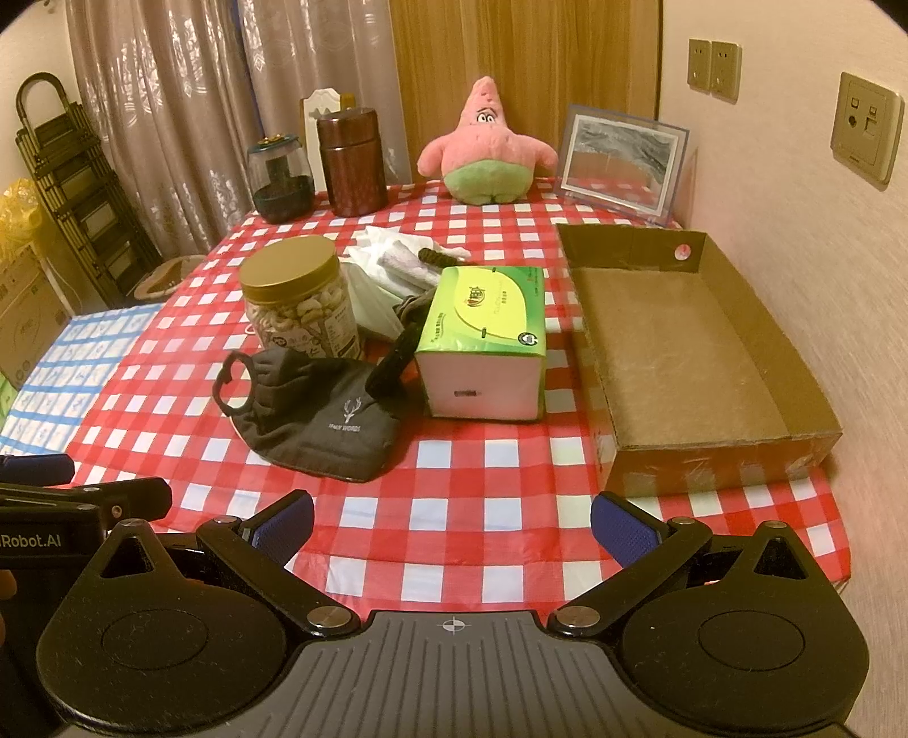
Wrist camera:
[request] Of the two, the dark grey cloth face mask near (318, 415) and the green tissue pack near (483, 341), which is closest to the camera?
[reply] green tissue pack
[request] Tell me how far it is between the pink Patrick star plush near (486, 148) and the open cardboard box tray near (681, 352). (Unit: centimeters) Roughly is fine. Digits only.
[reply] 44
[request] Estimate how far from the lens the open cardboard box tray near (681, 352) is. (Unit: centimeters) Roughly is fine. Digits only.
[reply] 39
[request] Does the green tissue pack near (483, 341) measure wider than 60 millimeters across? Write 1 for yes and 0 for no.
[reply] 1
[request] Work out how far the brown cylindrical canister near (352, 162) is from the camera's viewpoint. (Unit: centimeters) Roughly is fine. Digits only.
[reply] 62
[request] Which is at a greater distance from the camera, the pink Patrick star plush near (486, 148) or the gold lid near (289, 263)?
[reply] pink Patrick star plush
